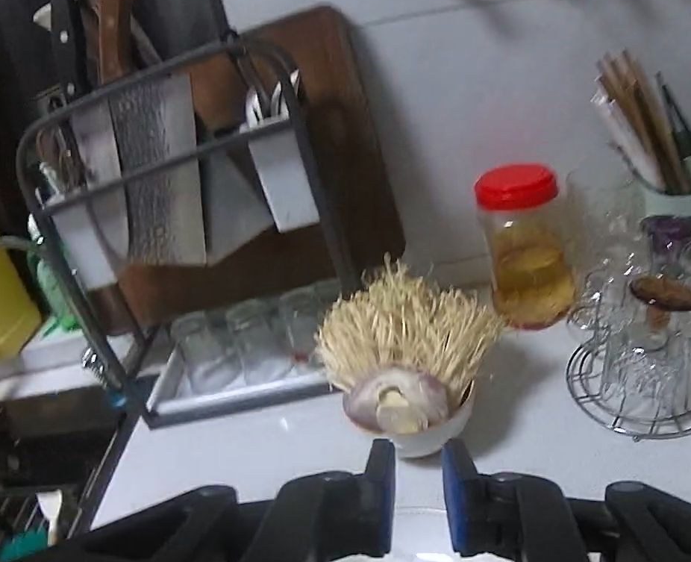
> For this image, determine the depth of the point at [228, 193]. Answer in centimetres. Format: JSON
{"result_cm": 52.2}
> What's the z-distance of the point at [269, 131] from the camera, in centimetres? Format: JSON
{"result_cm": 47.1}
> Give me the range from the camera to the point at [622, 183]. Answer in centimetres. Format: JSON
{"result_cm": 52.7}
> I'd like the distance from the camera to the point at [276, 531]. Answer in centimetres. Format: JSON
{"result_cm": 7.4}
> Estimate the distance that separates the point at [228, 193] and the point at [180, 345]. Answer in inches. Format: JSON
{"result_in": 8.8}
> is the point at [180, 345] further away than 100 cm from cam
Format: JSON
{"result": false}
